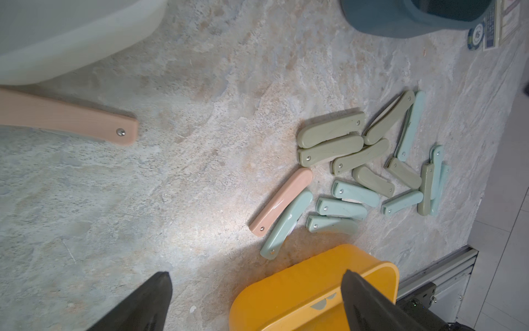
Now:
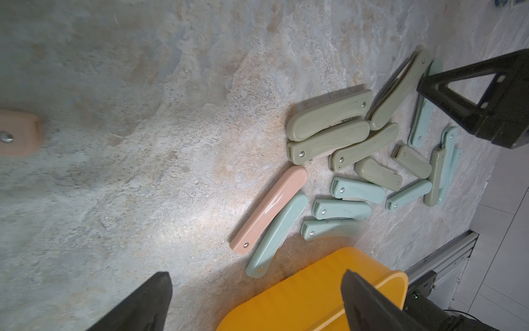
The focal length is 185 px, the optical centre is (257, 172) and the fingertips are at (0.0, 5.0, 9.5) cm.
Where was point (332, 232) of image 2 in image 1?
[333, 227]
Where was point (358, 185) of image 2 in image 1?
[355, 188]
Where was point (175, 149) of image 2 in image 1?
[217, 148]
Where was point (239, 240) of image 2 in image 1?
[257, 224]
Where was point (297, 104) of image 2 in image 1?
[306, 120]
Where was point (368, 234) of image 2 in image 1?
[366, 235]
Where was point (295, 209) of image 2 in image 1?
[301, 203]
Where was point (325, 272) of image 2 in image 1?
[326, 263]
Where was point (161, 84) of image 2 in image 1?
[213, 103]
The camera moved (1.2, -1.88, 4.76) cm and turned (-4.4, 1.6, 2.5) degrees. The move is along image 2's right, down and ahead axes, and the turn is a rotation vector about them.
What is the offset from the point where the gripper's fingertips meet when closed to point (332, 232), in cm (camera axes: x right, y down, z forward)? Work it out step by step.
Same point in image 1: (333, 227)
Lens distortion: small
With the camera's turn undone = (333, 227) rotated by (4.4, -1.6, -2.5) degrees = (328, 208)
Parallax in y = 208 − 232 = -24 px
Pixels from centre = 208 − 172 = 36 px
Depth = (focal length × move down − pixels from centre × move ahead) / parallax = (185 × (-1.88) − 36 × 4.76) / (-24) = (-347.8 − 171.36) / (-24) = -519.16 / (-24) = 21.6 cm
Right of the camera ≈ 8.7 cm
Down from the camera ≈ 6.5 cm
Offset = (right, down, depth) − fingertips = (8.7, 6.5, 21.6) − (0.0, 5.0, 9.5) = (8.7, 1.5, 12.1) cm
Would the fingertips close on that exact spot? no
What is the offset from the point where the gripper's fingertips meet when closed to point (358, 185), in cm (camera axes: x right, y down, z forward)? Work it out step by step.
Same point in image 1: (355, 188)
Lens distortion: small
With the camera's turn undone = (355, 188) rotated by (4.4, -1.6, -2.5) degrees = (349, 170)
Parallax in y = 170 − 185 = -15 px
Pixels from centre = 170 − 172 = -2 px
Depth = (focal length × move down − pixels from centre × move ahead) / parallax = (185 × (-1.88) − (-2) × 4.76) / (-15) = (-347.8 − (-9.52)) / (-15) = -338.28 / (-15) = 22.6 cm
Right of the camera ≈ 12.3 cm
Down from the camera ≈ 1.4 cm
Offset = (right, down, depth) − fingertips = (12.3, 1.4, 22.6) − (0.0, 5.0, 9.5) = (12.3, -3.6, 13.1) cm
Would the fingertips close on that exact spot? no
